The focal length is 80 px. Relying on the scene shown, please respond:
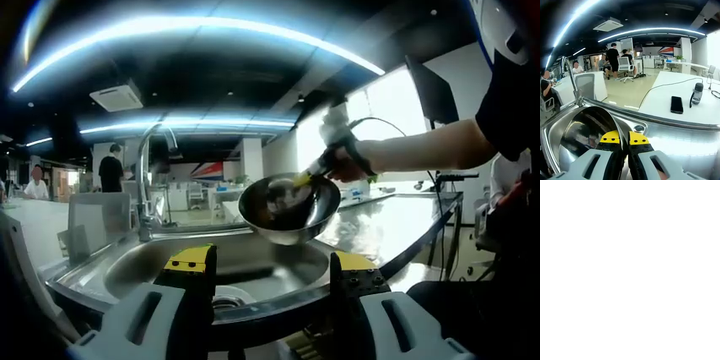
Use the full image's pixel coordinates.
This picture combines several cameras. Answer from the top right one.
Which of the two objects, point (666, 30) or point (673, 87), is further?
point (666, 30)

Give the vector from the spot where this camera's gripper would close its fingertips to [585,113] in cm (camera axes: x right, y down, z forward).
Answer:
(-11.4, -0.1, 4.0)

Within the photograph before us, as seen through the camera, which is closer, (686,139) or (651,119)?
(686,139)

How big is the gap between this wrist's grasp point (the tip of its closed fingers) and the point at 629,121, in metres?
0.191

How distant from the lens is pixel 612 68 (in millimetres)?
3363

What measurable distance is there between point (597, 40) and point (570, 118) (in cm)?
504.2

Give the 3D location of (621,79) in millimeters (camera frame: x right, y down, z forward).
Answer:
(-374, -459, 3366)

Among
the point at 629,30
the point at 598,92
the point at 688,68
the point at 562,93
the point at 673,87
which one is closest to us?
the point at 673,87

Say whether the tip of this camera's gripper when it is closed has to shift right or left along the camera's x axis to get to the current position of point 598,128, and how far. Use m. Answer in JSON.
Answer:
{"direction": "left", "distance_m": 0.080}

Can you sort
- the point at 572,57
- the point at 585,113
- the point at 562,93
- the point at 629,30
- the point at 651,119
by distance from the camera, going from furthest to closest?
the point at 572,57 → the point at 629,30 → the point at 562,93 → the point at 651,119 → the point at 585,113

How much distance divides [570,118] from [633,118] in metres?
0.394

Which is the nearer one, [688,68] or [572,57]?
[688,68]

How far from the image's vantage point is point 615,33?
3.428 metres

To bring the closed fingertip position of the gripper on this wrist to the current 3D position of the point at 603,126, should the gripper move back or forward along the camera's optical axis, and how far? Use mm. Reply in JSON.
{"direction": "forward", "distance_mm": 29}

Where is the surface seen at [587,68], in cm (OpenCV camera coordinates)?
(-291.2, -154.0, 475.6)

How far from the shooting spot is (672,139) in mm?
192

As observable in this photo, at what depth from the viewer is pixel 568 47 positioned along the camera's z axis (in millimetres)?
3254

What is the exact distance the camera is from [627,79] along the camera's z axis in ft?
11.325

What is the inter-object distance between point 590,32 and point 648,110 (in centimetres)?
412.6

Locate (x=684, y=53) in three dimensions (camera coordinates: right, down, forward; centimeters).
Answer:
(312.3, -209.3, 337.1)

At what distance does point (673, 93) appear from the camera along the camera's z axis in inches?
21.03

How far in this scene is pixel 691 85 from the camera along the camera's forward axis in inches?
24.75

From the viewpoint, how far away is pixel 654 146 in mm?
187

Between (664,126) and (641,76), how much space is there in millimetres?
3525

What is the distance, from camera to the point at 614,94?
2291 mm

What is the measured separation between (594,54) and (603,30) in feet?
7.555

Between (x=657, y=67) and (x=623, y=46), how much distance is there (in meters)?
2.538
